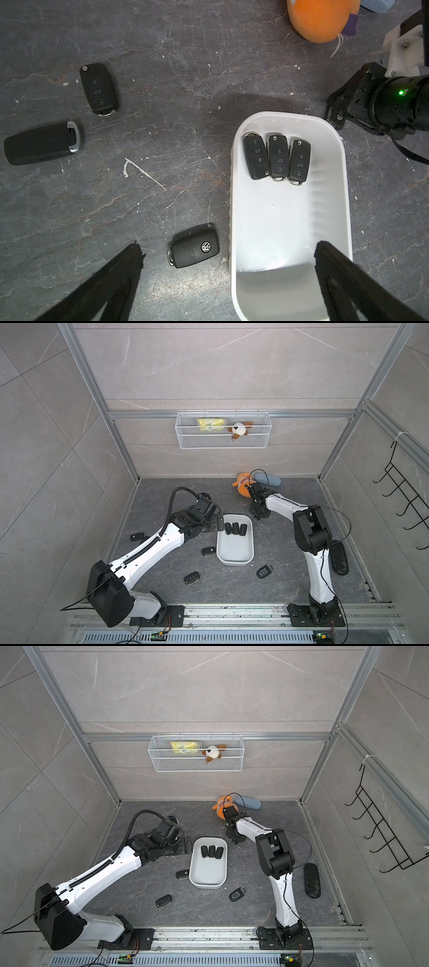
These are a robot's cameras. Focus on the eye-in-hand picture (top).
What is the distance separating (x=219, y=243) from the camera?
269 millimetres

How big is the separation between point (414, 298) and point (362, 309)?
0.435m

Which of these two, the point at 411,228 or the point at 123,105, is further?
the point at 411,228

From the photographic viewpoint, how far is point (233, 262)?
20.8 cm

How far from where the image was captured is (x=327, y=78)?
1.063ft

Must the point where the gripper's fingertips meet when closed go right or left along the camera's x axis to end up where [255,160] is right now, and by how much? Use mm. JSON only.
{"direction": "right", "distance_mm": 54}

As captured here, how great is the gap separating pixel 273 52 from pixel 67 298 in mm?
370

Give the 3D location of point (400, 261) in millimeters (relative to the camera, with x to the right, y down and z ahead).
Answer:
(341, 174, 309)

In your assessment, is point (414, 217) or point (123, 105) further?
point (414, 217)

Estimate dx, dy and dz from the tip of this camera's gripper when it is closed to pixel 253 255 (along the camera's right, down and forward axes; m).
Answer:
(0.050, 0.085, 0.173)

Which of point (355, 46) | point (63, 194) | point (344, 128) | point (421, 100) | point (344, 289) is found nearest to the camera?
point (344, 289)

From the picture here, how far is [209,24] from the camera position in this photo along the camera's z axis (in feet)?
0.985

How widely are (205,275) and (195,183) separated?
0.123 meters

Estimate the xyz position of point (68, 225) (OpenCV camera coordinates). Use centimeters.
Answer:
(-18.4, 7.6, 24.8)

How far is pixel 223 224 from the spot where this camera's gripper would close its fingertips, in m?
0.180

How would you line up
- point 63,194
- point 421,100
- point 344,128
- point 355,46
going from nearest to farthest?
point 421,100 < point 63,194 < point 344,128 < point 355,46

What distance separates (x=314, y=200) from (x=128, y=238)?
279 mm

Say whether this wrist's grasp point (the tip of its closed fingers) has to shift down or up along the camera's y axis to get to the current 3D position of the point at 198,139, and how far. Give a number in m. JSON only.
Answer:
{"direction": "up", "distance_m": 0.078}

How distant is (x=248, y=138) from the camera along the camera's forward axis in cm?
27.4

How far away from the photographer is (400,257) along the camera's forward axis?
31.0 centimetres

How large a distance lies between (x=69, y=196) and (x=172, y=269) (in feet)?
0.532

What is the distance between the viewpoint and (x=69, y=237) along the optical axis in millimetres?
247

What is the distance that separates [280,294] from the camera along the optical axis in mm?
248

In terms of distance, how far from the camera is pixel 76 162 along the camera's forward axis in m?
0.256

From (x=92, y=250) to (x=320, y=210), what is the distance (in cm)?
32.1

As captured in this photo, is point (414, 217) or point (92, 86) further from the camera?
point (414, 217)

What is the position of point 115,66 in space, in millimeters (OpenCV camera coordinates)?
(-145, -130, 274)
